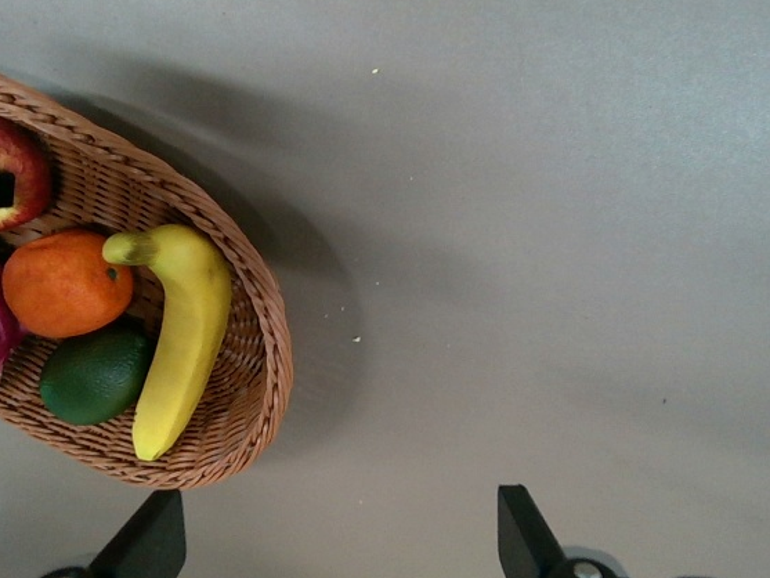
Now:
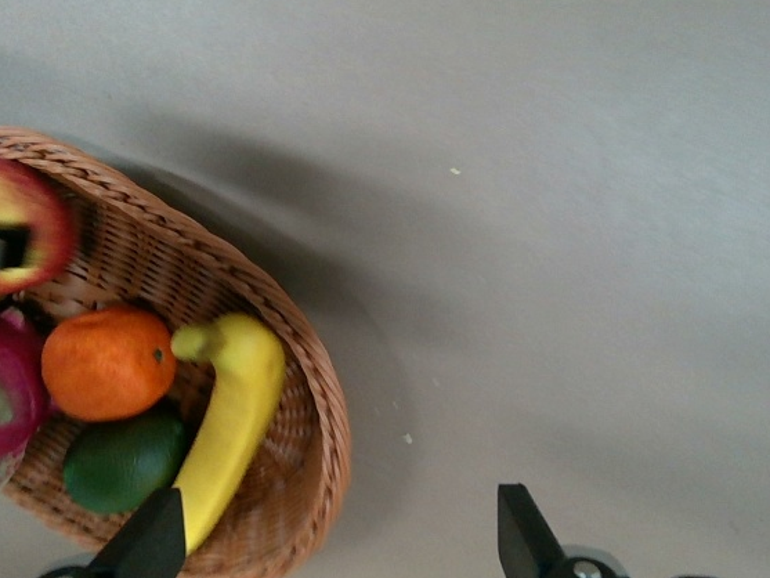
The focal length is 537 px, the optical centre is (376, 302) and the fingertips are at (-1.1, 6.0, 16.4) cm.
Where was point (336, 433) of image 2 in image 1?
[275, 332]
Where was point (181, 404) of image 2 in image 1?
[145, 322]
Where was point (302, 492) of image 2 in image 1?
[259, 393]
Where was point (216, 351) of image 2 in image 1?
[150, 257]
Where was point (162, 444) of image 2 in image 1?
[126, 356]
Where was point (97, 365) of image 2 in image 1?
[51, 284]
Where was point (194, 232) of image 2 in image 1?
[121, 148]
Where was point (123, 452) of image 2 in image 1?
[90, 366]
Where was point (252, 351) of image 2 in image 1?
[187, 257]
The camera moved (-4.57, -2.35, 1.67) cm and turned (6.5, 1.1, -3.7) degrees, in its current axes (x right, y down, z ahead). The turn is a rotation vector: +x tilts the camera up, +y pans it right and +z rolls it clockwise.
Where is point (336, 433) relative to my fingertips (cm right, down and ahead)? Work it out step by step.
Same point in image 1: (275, 332)
Lens distortion: small
Without the rotation = (275, 332) rotated by (-6.5, -1.1, 3.7) degrees = (259, 387)
Disparity in x = 259 - 336 = -77 px
Pixels from centre = 259 - 376 = -117 px
Depth = (focal length * move right - pixels from centre * move ahead) / disparity = (537 * (-4.57) - (-117) * 1.67) / (-77) = (-2454.09 - (-195.39)) / (-77) = -2258.7 / (-77) = 29.3 cm
Right of the camera = (x - centre x) * depth / focal length = (336 - 376) * 29.3 / 537 = -2.2 cm
Down from the camera = (y - centre y) * depth / focal length = (433 - 302) * 29.3 / 537 = 7.1 cm
Offset = (right, down, depth) - fingertips = (-2.2, 7.1, 29.3) - (-1.1, 6.0, 16.4) = (-1.1, 1.1, 12.9) cm
Would closing now pinch that exact spot? no
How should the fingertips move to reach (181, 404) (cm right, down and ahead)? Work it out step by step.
Same point in image 1: (145, 322)
Lens distortion: small
Without the rotation = (145, 322) rotated by (-6.5, -1.1, 3.7) degrees = (128, 368)
Disparity in x = 128 - 181 = -53 px
Pixels from centre = 128 - 376 = -248 px
Depth = (focal length * move right - pixels from centre * move ahead) / disparity = (537 * (-4.57) - (-248) * 1.67) / (-53) = (-2454.09 - (-414.16)) / (-53) = -2039.93 / (-53) = 38.5 cm
Right of the camera = (x - centre x) * depth / focal length = (181 - 376) * 38.5 / 537 = -14.0 cm
Down from the camera = (y - centre y) * depth / focal length = (404 - 302) * 38.5 / 537 = 7.3 cm
Offset = (right, down, depth) - fingertips = (-14.0, 7.3, 38.5) - (-1.1, 6.0, 16.4) = (-12.9, 1.3, 22.1) cm
Would closing now pinch that exact spot? no
